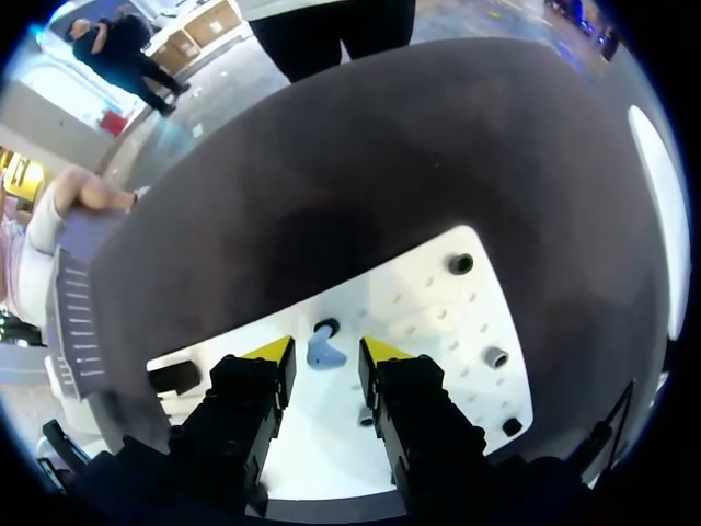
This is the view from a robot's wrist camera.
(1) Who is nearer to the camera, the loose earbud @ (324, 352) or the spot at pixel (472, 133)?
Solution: loose earbud @ (324, 352)
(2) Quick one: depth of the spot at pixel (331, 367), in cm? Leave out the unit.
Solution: 9.6
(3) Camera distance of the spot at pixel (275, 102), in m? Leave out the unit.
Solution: 0.172
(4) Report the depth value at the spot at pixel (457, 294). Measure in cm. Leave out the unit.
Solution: 11.0
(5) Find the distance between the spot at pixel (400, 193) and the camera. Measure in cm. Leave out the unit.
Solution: 13.3
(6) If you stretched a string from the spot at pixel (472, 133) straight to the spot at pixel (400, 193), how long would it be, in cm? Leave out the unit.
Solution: 7.7
